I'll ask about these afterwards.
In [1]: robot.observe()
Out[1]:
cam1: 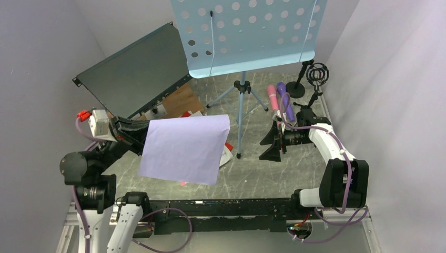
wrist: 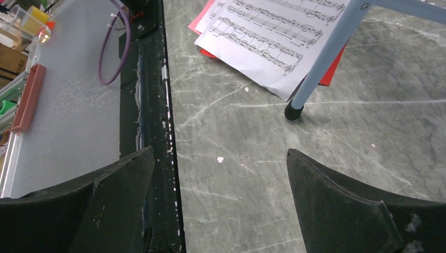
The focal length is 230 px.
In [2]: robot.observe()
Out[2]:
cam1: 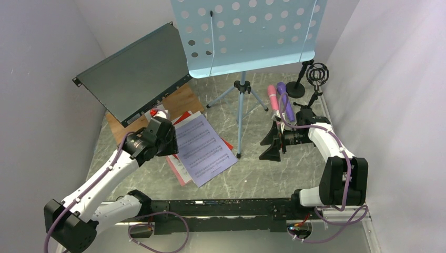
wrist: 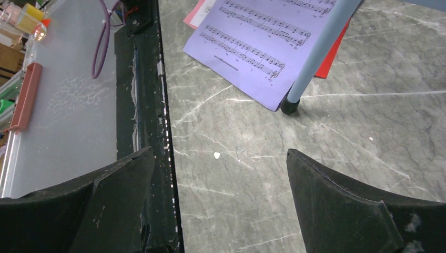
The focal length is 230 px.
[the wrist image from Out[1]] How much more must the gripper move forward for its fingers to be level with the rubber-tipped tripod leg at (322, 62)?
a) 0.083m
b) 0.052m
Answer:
a
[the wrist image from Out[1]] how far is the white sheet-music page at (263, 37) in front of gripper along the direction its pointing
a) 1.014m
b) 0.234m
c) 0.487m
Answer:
b
